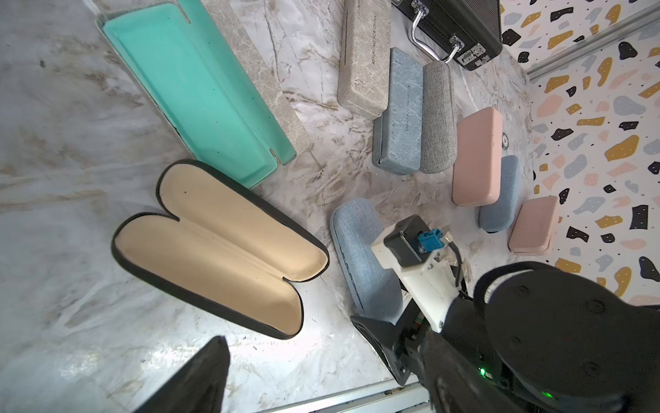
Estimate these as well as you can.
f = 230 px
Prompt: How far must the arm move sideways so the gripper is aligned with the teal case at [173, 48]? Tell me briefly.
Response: About 13.7 cm to the left.

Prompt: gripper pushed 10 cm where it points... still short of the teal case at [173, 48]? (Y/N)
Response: Y

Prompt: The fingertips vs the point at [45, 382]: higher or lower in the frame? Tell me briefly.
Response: The fingertips are higher in the frame.

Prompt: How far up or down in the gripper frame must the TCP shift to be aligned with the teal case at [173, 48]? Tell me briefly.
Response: Go 11.9 cm up.

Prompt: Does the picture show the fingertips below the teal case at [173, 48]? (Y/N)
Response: Y.

